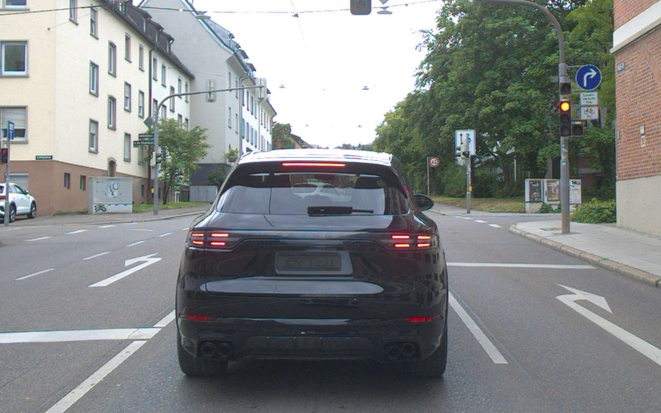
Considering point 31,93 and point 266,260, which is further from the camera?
point 31,93

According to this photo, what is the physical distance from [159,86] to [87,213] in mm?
20687

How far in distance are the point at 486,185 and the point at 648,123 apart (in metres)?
43.2

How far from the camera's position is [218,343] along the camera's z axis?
5.37 meters

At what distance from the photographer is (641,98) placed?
18.1 meters

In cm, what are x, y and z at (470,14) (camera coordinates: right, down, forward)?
(751, -980, 4262)

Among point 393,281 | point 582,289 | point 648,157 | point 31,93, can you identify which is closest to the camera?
point 393,281

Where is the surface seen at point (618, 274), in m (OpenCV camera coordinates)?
(4.57, 1.03, 12.65)

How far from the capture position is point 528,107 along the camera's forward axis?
143ft

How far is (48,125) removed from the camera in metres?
37.5

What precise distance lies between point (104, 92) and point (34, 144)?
782 cm

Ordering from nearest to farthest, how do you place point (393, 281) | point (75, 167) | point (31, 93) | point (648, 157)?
point (393, 281)
point (648, 157)
point (31, 93)
point (75, 167)

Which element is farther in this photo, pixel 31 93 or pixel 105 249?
pixel 31 93

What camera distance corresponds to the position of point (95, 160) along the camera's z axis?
4313 centimetres

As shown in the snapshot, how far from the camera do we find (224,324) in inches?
214

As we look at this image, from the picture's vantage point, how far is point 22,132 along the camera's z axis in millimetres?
37984

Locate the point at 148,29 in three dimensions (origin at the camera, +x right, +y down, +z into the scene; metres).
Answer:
(-13.29, -12.37, 59.64)

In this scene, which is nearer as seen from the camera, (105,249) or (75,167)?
(105,249)

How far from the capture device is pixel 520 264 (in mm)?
13939

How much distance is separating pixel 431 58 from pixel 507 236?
3475 cm

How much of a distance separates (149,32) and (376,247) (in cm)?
5728

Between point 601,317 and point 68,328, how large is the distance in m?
5.54

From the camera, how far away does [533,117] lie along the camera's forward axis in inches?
1579
